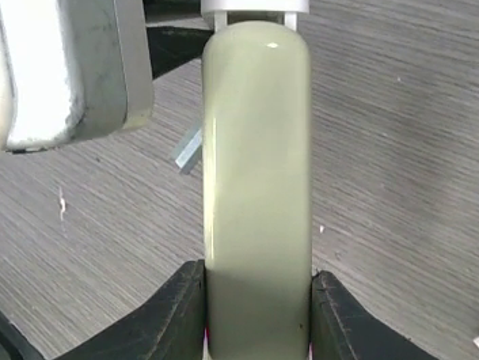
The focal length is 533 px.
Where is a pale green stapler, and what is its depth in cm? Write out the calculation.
Position in the image: (255, 203)
Endpoints: (204, 194), (311, 194)
Size in the image = 311 − 204 = 107 px
Physical size ≈ 2.7 cm
Depth = focal length × physical size ÷ size in the image = 533 × 2.7 ÷ 107 = 13.4 cm
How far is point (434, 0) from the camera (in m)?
0.236
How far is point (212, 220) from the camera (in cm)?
13.4
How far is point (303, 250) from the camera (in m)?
0.134
